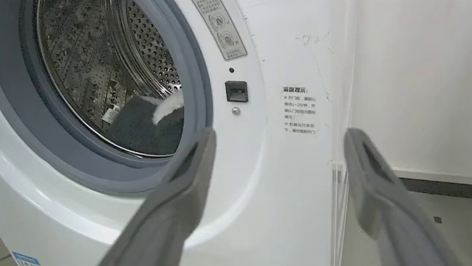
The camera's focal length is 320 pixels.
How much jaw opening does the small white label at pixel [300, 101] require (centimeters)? 3.1
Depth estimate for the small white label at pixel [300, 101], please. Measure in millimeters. 295
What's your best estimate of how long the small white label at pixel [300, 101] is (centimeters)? 4.7
